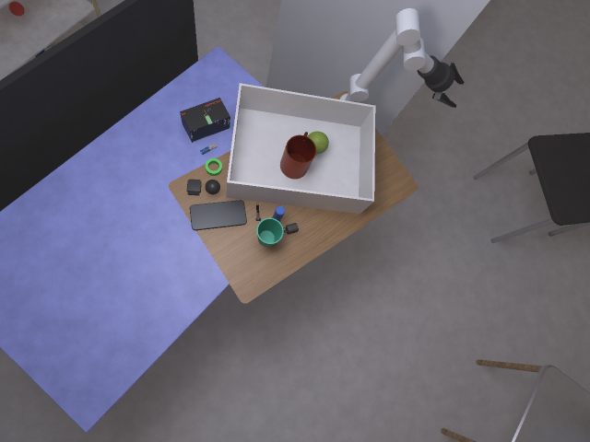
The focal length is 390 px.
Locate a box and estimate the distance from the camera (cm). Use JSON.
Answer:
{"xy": [206, 120], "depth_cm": 111.2}

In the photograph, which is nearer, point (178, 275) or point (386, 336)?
point (178, 275)

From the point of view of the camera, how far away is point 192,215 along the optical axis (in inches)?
43.01

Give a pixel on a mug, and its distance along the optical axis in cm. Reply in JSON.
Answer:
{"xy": [299, 153], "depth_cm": 119.5}

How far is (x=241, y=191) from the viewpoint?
1072 mm

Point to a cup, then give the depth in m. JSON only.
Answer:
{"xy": [269, 232], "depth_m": 1.123}

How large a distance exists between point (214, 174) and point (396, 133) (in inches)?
57.43

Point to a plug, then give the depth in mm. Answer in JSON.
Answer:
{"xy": [194, 187], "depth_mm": 1113}

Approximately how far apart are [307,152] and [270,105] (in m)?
0.186

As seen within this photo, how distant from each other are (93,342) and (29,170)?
0.571m

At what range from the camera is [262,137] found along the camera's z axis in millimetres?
1200

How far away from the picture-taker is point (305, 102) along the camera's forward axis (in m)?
1.163

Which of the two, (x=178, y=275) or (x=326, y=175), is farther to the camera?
(x=326, y=175)

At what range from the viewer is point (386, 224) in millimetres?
2114

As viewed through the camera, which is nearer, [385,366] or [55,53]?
[55,53]

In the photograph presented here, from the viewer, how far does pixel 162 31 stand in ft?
3.908

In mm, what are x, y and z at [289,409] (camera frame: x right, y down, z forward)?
(-27, 851, 1781)

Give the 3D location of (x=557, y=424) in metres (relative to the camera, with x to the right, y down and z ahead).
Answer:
(1.000, 0.779, 1.505)

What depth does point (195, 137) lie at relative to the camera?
114.3cm

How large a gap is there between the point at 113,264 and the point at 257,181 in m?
0.449

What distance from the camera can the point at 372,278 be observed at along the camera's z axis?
2018 mm
